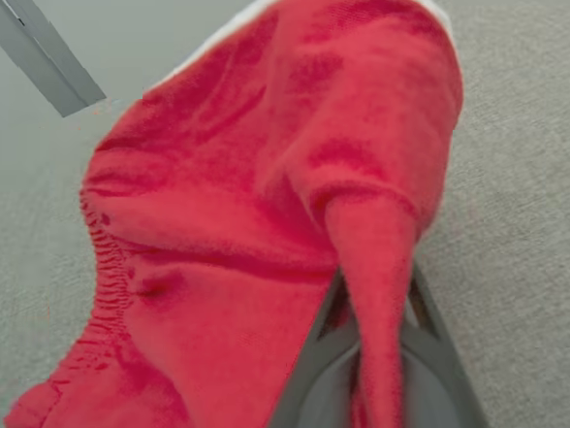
Depth comparison of the spot at (x=9, y=312) and the spot at (x=335, y=407): the farther is the spot at (x=9, y=312).
The spot at (x=2, y=361) is at a depth of 8.6 inches.
The distance from the camera to the spot at (x=515, y=57) is 9.1 inches.
Measured from the camera, the farther of the spot at (x=492, y=147) and the spot at (x=18, y=14) is the spot at (x=18, y=14).
